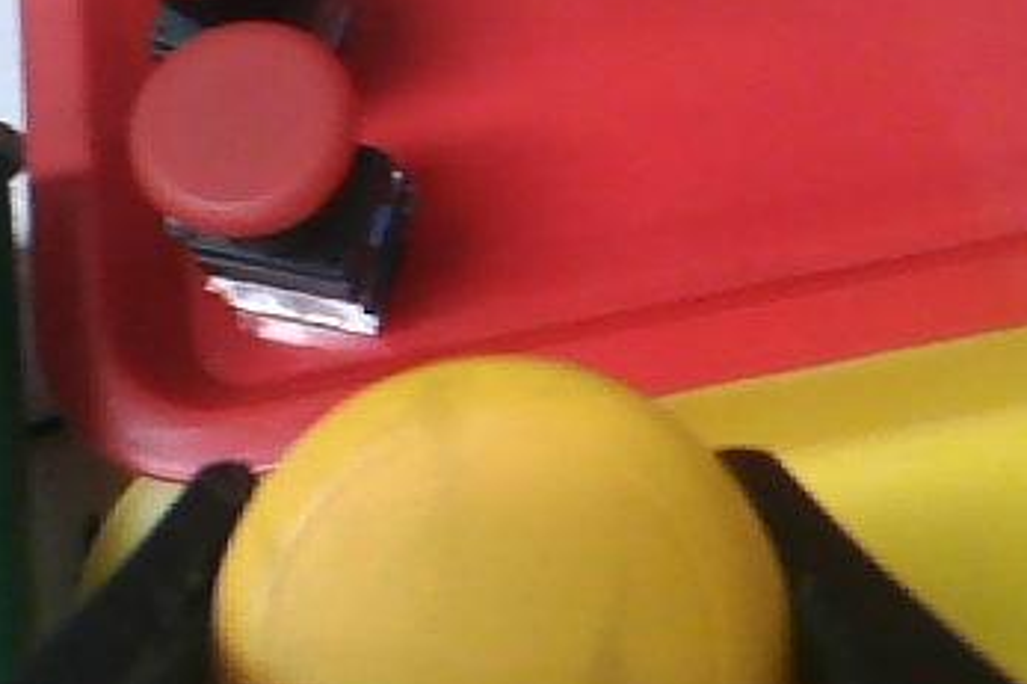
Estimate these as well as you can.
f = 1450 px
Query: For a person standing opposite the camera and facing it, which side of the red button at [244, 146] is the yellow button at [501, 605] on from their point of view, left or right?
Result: left
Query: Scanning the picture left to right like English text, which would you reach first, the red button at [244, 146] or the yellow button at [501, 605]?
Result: the red button
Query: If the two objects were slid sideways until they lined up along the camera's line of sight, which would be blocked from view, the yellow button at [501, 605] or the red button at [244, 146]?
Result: the red button
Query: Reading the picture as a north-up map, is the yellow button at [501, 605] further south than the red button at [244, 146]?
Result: yes
